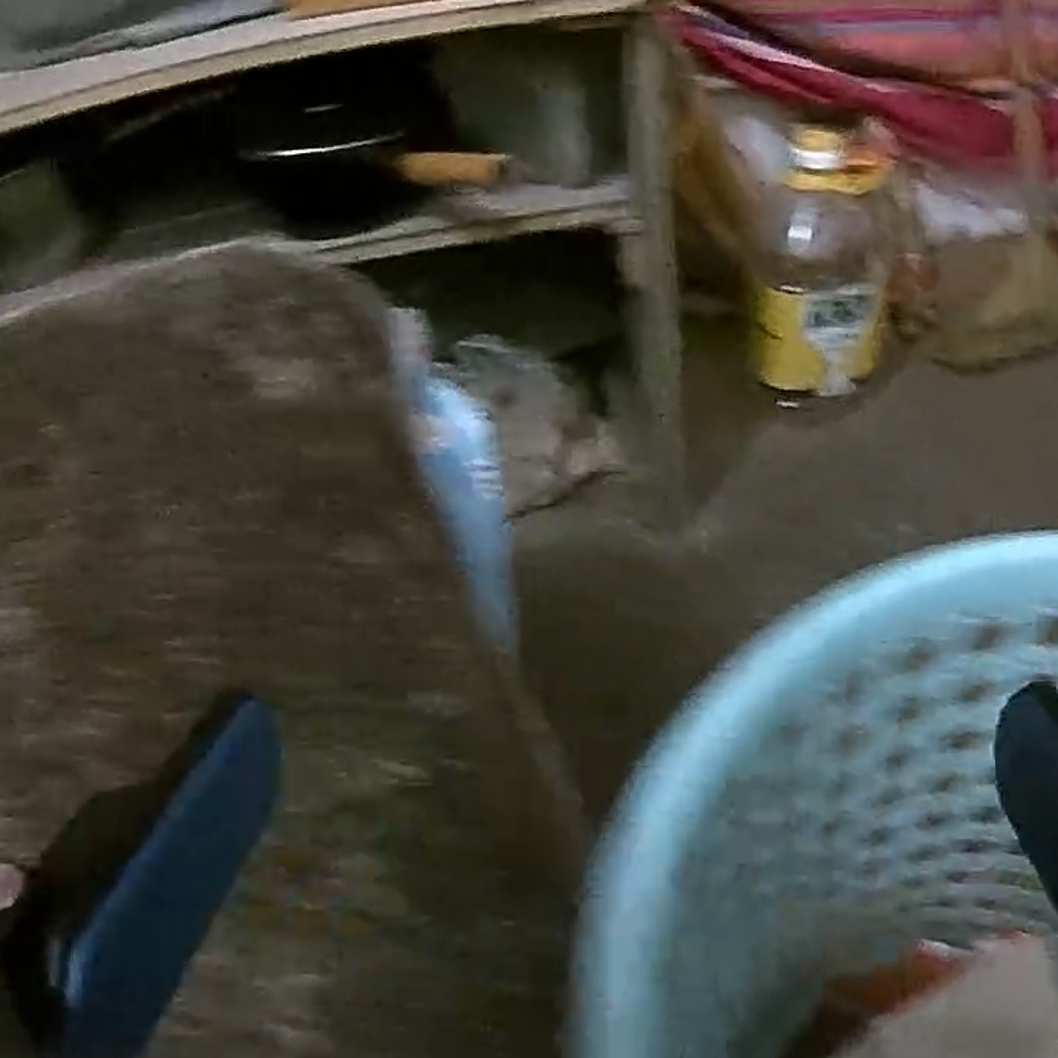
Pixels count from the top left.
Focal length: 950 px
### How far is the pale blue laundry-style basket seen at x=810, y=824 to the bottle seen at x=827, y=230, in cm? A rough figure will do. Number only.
83

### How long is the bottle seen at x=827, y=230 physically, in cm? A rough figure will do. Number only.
32

